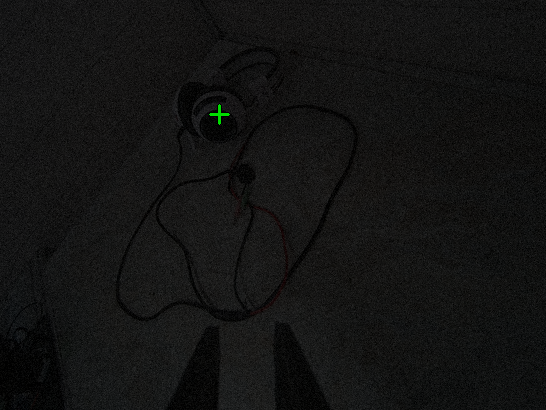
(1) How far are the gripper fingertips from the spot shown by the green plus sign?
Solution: It's 40.9 cm.
